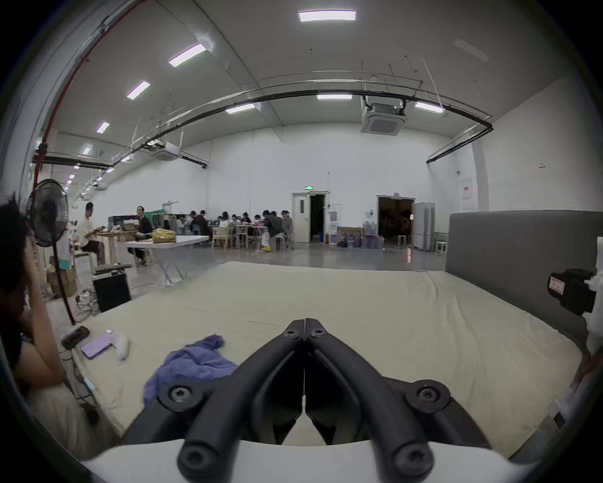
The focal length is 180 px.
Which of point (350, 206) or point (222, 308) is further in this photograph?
point (350, 206)

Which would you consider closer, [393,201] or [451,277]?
[451,277]

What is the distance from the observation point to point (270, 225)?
4955 millimetres

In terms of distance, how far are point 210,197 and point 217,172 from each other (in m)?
1.305

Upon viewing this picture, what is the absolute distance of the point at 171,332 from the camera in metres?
0.455

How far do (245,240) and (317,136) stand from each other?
17.275ft

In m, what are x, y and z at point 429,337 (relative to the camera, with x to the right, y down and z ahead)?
(0.436, 0.326, 0.454)

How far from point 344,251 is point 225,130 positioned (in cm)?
767.0

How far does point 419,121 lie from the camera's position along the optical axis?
205.70 inches

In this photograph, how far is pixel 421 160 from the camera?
6.091 metres

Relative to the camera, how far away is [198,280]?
1.018 m

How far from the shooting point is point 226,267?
1.376 meters

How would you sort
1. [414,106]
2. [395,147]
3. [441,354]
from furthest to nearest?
[395,147] → [414,106] → [441,354]

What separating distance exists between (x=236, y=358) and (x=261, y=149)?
839.4 centimetres

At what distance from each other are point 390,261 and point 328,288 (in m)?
3.966

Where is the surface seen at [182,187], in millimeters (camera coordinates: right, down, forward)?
(-6660, -3019, 8244)

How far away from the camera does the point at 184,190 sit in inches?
323.96

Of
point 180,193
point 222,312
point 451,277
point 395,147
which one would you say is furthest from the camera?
point 180,193

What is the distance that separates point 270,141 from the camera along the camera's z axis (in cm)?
717.7

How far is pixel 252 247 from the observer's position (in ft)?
19.110

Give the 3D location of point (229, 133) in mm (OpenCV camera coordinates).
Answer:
(-3597, -5353, 7336)

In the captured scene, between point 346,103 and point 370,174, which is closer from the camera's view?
point 346,103

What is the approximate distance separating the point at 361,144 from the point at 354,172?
4.348 feet
